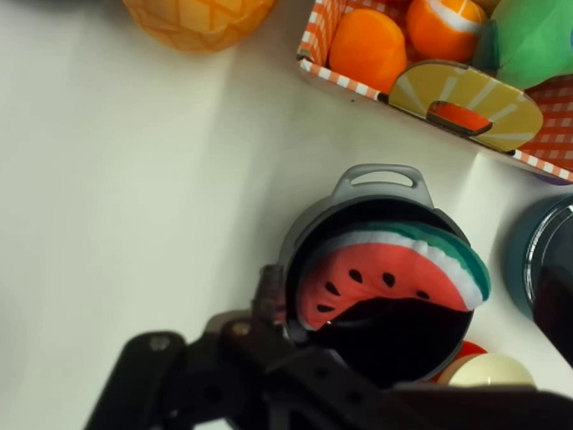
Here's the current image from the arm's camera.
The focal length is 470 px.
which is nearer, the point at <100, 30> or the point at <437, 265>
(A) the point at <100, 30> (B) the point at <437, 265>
B
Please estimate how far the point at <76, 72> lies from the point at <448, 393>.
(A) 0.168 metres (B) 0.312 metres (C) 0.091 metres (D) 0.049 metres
B
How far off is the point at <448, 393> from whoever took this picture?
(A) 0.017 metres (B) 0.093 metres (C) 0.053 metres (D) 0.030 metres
B
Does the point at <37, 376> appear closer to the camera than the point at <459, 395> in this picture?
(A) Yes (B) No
B
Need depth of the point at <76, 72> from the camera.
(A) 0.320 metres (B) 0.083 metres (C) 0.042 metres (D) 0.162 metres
A
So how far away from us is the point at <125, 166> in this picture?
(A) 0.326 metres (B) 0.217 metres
A
